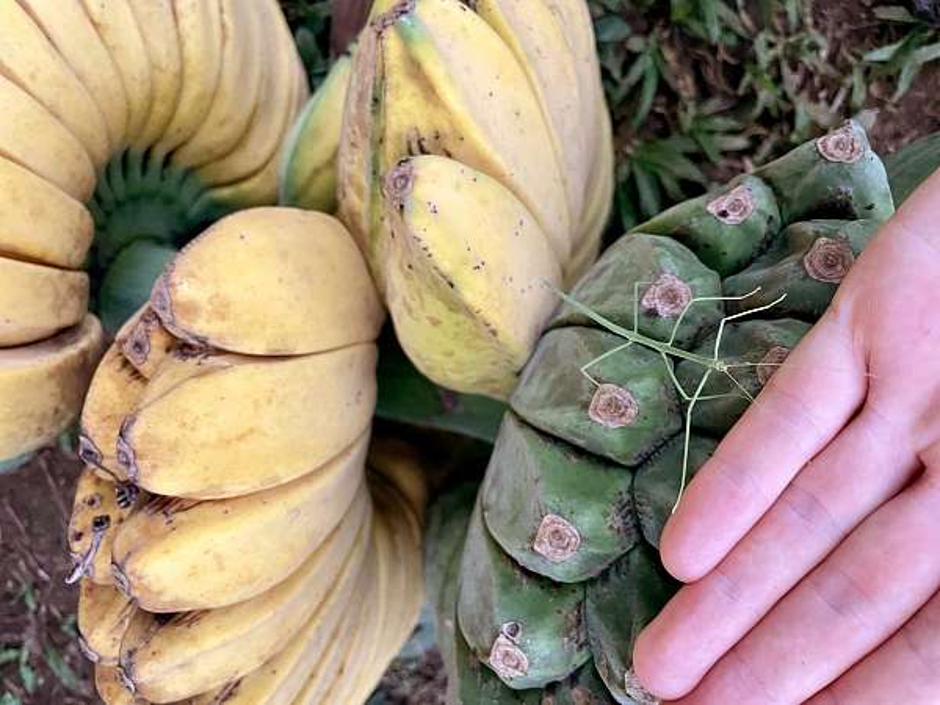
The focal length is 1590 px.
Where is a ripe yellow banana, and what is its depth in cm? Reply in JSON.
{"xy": [249, 423], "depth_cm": 42.9}
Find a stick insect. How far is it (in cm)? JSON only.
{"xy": [679, 353], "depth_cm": 40.2}
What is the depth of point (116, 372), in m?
0.46
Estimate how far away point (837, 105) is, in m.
0.58
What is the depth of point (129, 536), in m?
0.43
